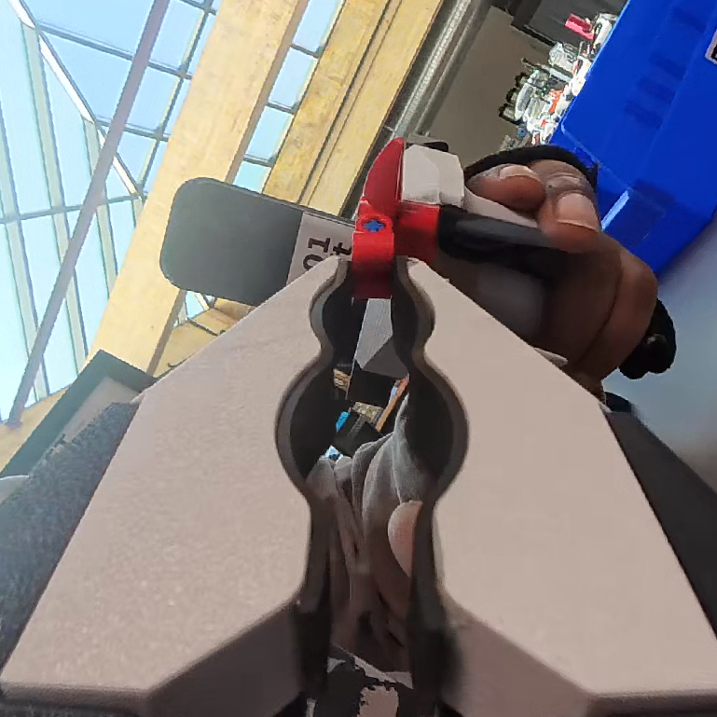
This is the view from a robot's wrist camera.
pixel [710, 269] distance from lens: 38.3cm.
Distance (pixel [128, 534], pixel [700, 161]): 44.0cm.
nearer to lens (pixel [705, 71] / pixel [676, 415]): Pixel [676, 415].
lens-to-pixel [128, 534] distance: 7.9cm.
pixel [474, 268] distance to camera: 25.1cm.
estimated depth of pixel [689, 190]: 42.3cm.
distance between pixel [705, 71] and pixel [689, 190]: 9.3cm.
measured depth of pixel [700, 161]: 43.2cm.
